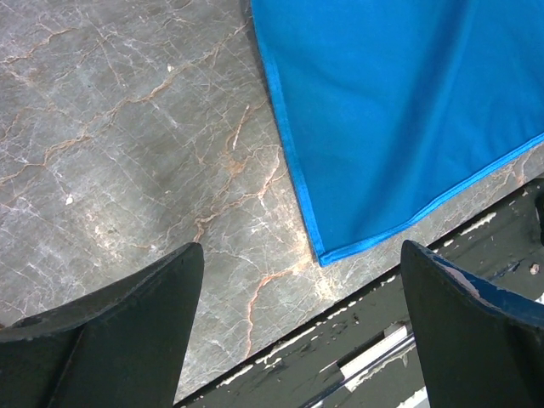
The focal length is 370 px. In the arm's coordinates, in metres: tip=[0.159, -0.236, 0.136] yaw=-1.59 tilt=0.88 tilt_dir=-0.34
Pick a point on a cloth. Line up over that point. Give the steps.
Cloth: pixel (422, 87)
Where the gripper would land: (240, 221)
Gap right in the image: about 0.155 m
Gap up in the image: about 0.107 m
Image right, in the arm's axes = (cos(yaw), sin(yaw)) = (cos(-1.59), sin(-1.59)) = (-0.019, -1.000)
Image up, in the arm's axes = (-sin(yaw), cos(yaw)) = (1.000, -0.019)
Move = gap right * image right + gap up * image up = 0.155 * (-0.019, -1.000) + 0.107 * (1.000, -0.019) = (0.104, -0.157) m
Goal = tip + move = (0.159, -0.236) + (0.104, -0.157) = (0.263, -0.393) m
Distance to move = sqrt(0.104^2 + (-0.157)^2) = 0.188 m
Lined up before the move (within 0.02 m)? 0.188 >= 0.02, so no
